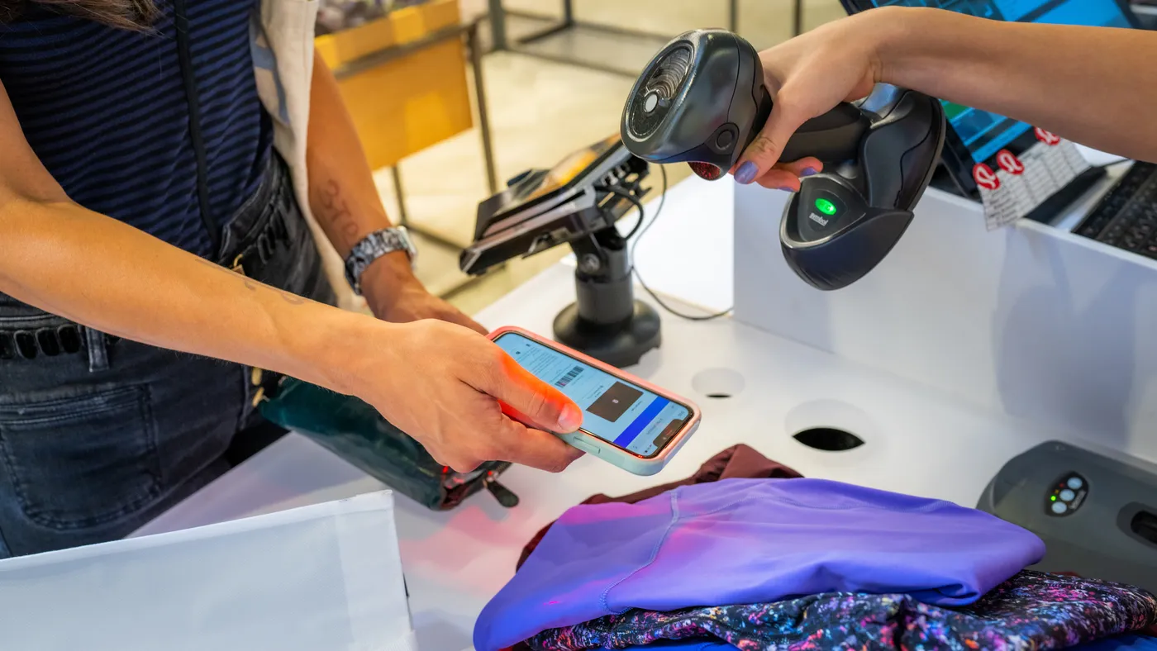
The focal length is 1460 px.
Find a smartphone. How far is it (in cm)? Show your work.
Location: (607, 404)
Endpoints: (497, 330), (678, 450)
Apparent size = √((678 - 497)² + (450 - 330)²) = 217 px
Real size ≈ 13.0 cm
Distance from the camera = focal length × real size / apparent size = 1460 × 13.0 / 217 = 87.5 cm
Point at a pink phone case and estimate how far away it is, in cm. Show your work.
Location: (601, 444)
Endpoints: (499, 329), (673, 456)
Apparent size = √((673 - 499)² + (456 - 329)²) = 215 px
Real size ≈ 12.3 cm
Distance from the camera = focal length × real size / apparent size = 1460 × 12.3 / 215 = 83.5 cm
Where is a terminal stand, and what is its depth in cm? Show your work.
Location: (607, 304)
Endpoints: (593, 233), (618, 367)
Apparent size = √((618 - 593)² + (367 - 233)²) = 136 px
Real size ≈ 10.2 cm
Distance from the camera = focal length × real size / apparent size = 1460 × 10.2 / 136 = 109.5 cm
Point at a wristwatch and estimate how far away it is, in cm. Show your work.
Location: (376, 251)
Endpoints: (346, 272), (407, 233)
Apparent size = √((407 - 346)² + (272 - 233)²) = 72 px
Real size ≈ 5.2 cm
Distance from the camera = focal length × real size / apparent size = 1460 × 5.2 / 72 = 105.4 cm
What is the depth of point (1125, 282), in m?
0.925
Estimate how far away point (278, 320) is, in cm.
81.1
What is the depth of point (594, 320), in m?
1.097
